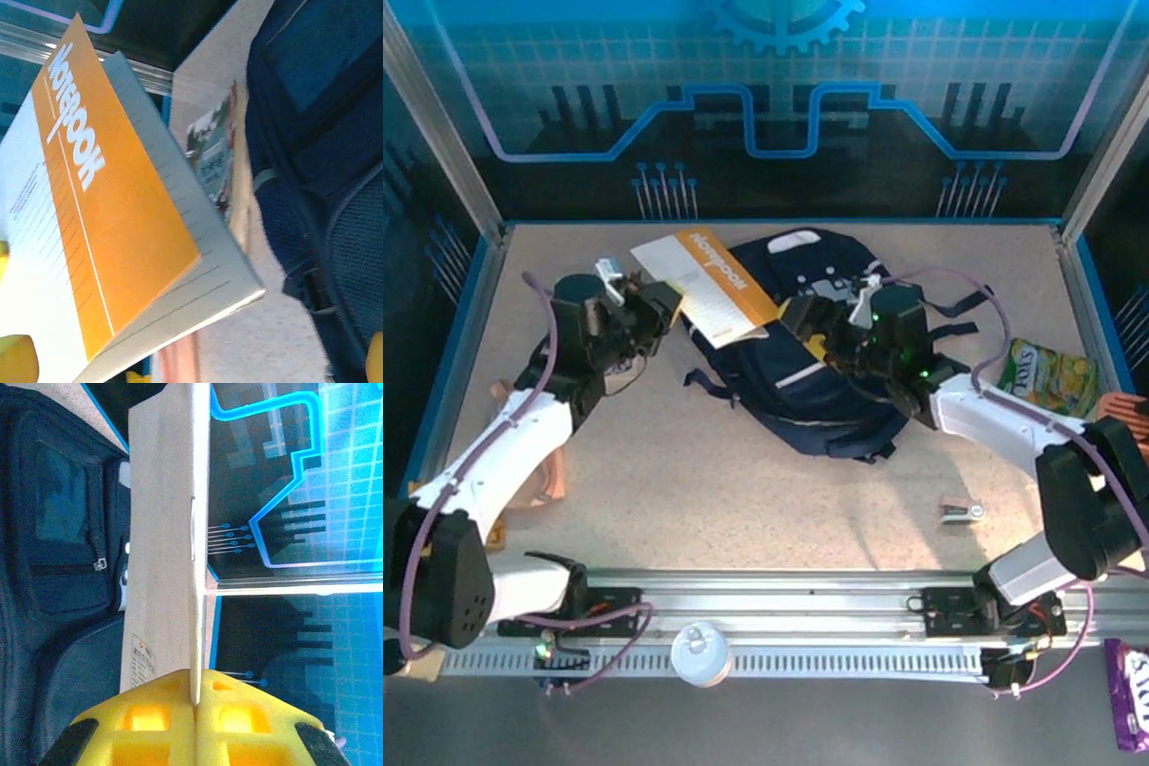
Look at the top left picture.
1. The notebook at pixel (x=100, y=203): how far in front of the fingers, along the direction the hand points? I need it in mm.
72 mm.
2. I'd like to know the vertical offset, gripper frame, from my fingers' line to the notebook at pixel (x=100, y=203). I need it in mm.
Up: 9 mm.
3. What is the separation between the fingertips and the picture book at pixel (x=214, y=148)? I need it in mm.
440 mm.
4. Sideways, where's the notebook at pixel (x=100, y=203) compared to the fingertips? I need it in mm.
Left: 42 mm.
